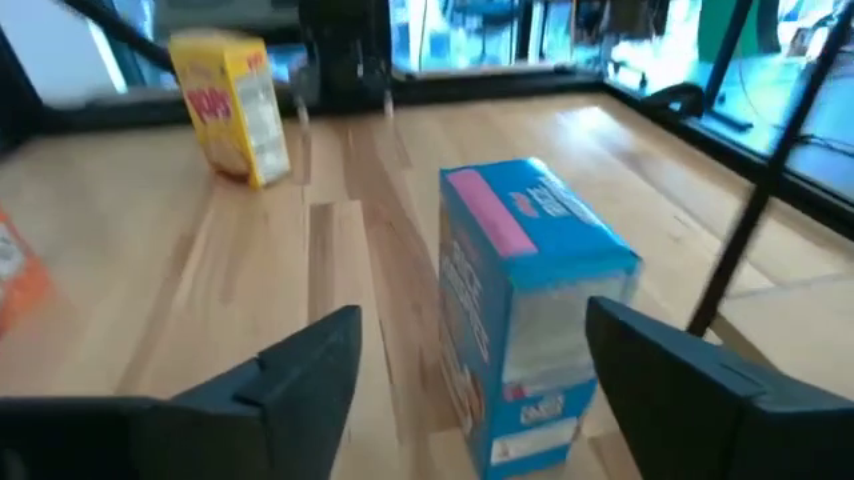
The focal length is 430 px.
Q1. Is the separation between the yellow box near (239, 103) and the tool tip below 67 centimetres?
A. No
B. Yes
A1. B.

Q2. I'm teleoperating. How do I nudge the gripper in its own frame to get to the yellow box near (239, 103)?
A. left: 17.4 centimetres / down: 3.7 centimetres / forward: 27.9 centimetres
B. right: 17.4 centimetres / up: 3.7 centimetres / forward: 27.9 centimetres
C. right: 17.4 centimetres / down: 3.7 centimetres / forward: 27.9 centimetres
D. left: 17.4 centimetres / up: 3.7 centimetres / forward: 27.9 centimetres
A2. D.

